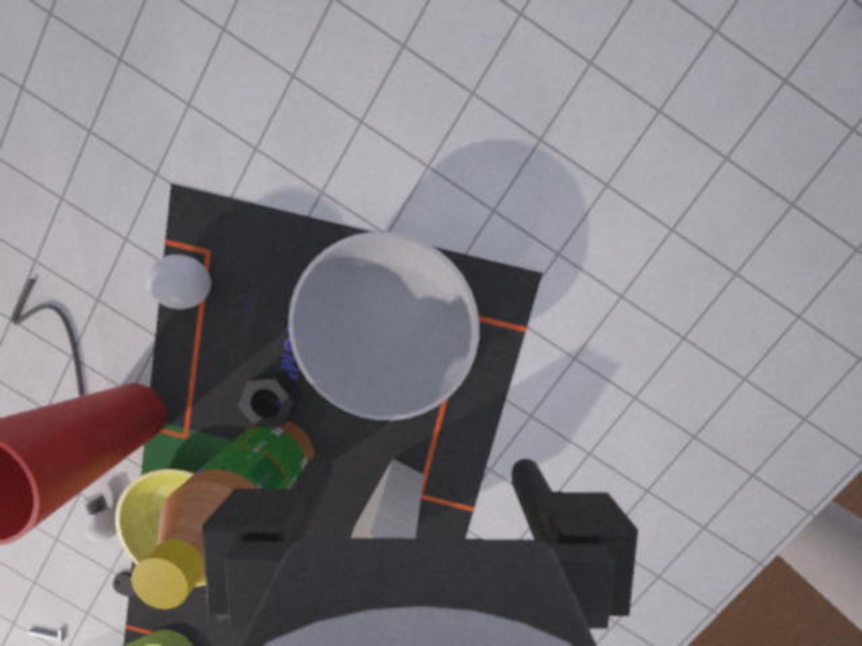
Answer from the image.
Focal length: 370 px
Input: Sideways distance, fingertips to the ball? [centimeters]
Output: Something like 17.2 cm left.
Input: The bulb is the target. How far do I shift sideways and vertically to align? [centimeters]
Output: You'd go 28.1 cm left and 13.4 cm down.
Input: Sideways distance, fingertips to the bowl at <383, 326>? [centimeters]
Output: About 3.2 cm left.
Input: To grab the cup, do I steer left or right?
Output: The answer is left.
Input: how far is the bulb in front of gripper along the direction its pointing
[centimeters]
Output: That'd be 16.5 cm.
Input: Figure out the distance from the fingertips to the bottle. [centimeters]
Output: roughly 15.8 cm
